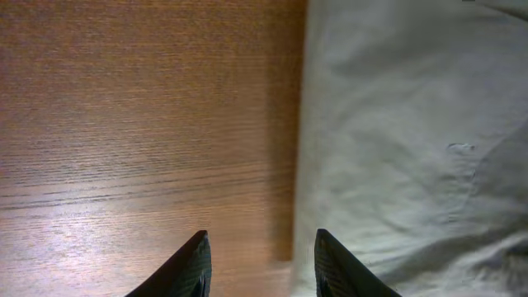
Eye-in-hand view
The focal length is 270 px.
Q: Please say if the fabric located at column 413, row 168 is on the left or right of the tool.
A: Right
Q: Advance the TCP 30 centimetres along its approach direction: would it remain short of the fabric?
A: No
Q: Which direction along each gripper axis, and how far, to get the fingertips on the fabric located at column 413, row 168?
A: 13.7 centimetres right; 5.2 centimetres down; 14.1 centimetres forward
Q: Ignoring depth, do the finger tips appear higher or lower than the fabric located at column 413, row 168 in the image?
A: Lower
